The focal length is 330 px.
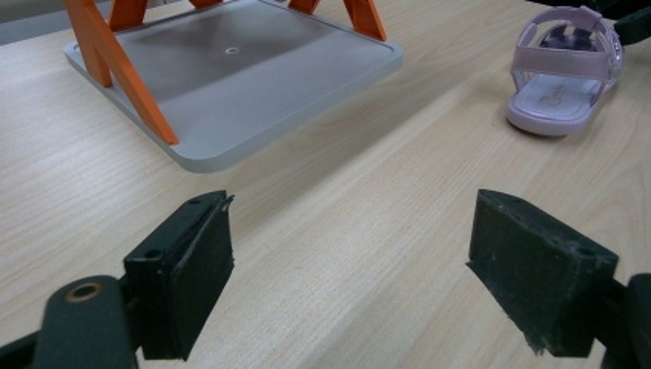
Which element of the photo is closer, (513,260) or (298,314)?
(513,260)

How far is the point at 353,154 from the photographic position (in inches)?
9.09

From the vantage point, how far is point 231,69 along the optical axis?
0.983 feet

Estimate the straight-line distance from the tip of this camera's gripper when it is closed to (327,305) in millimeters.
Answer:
63

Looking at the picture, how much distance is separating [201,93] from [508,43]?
0.336 meters

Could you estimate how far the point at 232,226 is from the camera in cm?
18.5

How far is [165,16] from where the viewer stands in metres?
0.394

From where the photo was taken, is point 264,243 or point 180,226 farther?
point 264,243

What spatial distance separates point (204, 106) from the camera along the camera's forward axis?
10.09 inches

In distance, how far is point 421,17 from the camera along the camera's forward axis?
0.428 metres

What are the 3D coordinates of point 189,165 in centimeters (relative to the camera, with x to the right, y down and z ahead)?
(-8.8, -1.2, 21.4)

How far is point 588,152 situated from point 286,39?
0.286 m

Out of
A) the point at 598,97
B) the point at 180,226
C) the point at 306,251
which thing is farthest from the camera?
the point at 598,97

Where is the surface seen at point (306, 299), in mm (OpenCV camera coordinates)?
(-9, 53, 156)

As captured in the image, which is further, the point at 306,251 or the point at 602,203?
the point at 602,203

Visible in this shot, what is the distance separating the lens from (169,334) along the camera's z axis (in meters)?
0.066

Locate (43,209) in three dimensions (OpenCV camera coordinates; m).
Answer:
(-0.163, 0.015, 0.191)

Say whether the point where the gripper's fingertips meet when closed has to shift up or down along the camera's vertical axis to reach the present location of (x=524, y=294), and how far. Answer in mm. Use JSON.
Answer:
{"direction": "down", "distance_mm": 18}

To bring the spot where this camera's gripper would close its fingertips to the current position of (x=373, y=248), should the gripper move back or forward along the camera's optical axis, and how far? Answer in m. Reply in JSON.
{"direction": "forward", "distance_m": 0.063}

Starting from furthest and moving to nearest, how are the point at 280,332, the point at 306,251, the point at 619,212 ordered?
1. the point at 619,212
2. the point at 306,251
3. the point at 280,332

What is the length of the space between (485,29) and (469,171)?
0.899ft

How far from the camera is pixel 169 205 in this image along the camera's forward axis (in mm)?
195

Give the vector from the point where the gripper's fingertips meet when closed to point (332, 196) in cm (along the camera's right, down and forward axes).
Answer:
(-0.6, -0.1, 9.0)

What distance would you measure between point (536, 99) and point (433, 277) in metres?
0.183

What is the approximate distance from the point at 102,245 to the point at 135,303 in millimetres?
138

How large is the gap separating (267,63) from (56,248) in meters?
0.217

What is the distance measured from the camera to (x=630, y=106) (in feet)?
0.927
